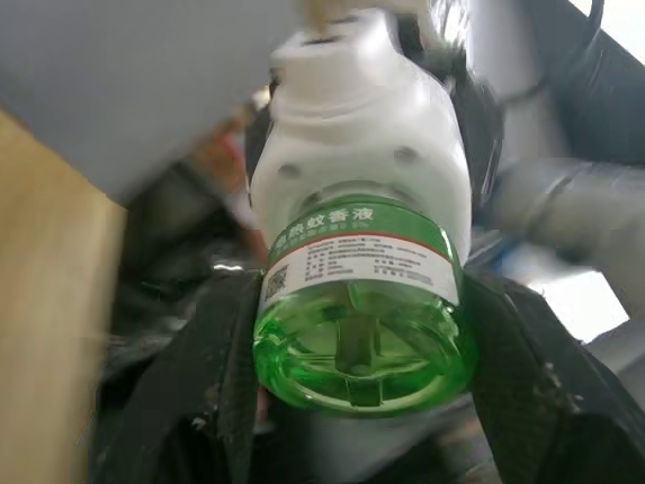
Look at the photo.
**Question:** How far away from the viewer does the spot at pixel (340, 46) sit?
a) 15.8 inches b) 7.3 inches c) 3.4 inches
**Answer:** c) 3.4 inches

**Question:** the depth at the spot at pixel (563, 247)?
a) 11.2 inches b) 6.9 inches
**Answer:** a) 11.2 inches

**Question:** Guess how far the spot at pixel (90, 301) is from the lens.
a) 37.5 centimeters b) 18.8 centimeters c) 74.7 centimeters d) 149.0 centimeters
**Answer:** a) 37.5 centimeters

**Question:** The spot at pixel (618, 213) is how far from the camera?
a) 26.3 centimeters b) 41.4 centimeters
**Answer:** a) 26.3 centimeters

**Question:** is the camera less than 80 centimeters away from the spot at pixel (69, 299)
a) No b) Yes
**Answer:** b) Yes

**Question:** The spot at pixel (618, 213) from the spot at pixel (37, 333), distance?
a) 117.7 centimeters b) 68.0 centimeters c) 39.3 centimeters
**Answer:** c) 39.3 centimeters

